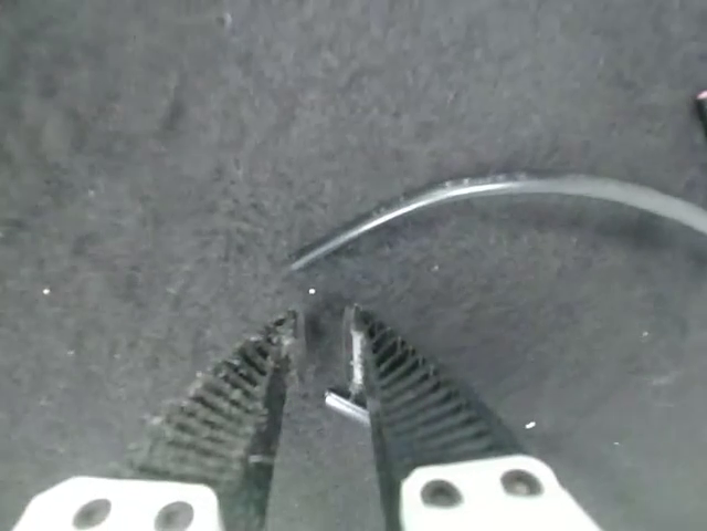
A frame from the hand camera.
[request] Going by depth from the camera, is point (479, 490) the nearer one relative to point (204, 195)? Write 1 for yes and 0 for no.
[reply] 1
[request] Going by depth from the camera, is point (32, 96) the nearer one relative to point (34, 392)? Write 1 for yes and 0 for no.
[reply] 1
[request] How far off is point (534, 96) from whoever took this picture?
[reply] Approx. 4.3 inches
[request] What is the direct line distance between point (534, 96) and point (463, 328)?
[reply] Approx. 2.3 inches
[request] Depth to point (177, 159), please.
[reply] Approx. 4.5 inches
